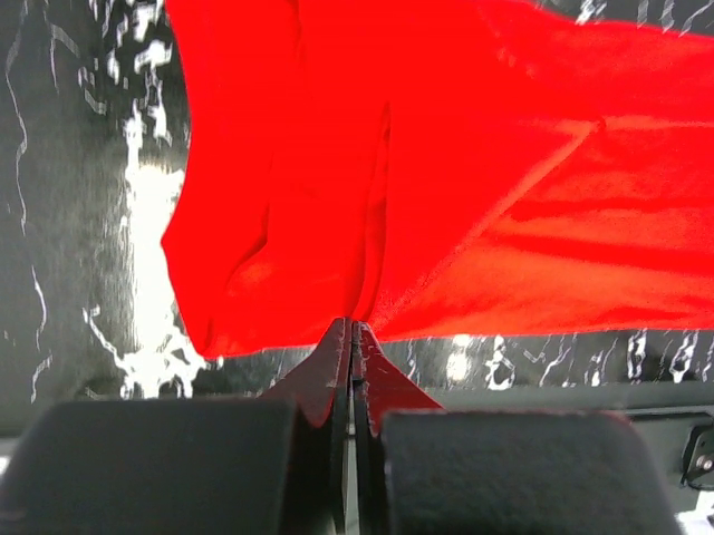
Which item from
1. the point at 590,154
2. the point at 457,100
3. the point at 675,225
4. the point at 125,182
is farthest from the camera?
the point at 675,225

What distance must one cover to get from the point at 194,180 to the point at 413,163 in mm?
149

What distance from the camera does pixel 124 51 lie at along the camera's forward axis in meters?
0.256

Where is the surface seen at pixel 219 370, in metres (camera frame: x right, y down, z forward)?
(-0.101, 0.072, 0.316)

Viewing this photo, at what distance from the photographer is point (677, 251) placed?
39.7 centimetres

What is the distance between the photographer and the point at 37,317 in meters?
0.277

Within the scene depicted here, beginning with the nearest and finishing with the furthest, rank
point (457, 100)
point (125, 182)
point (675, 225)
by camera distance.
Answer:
1. point (125, 182)
2. point (457, 100)
3. point (675, 225)

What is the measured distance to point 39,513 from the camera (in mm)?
29

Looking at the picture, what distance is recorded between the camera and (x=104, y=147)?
0.265m

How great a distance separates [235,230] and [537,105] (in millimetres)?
241

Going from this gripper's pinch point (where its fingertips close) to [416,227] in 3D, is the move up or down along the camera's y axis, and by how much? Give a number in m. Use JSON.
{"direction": "up", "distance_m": 0.051}

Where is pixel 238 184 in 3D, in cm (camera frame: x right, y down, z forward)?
(-7.9, -5.7, 28.4)

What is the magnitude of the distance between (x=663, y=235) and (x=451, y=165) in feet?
0.738

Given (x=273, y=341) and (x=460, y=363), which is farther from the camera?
(x=460, y=363)

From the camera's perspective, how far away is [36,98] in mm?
251

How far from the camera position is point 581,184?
0.356m

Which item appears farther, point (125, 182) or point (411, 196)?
point (411, 196)

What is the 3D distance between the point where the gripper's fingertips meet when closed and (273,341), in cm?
17.6

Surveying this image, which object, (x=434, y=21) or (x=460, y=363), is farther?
(x=460, y=363)

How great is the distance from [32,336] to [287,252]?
0.172 meters

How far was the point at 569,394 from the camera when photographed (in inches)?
16.09

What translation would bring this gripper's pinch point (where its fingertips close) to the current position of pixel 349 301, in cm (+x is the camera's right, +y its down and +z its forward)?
(-0.5, 0.3, 17.3)

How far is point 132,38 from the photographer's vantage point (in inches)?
10.07

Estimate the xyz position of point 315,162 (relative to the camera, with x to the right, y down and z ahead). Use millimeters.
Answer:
(-29, -74, 294)

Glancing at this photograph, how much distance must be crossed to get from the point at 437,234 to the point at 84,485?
307mm

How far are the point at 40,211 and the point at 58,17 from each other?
112 mm

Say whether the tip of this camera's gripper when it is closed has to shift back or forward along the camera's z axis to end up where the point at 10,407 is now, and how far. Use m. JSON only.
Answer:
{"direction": "back", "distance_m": 0.116}
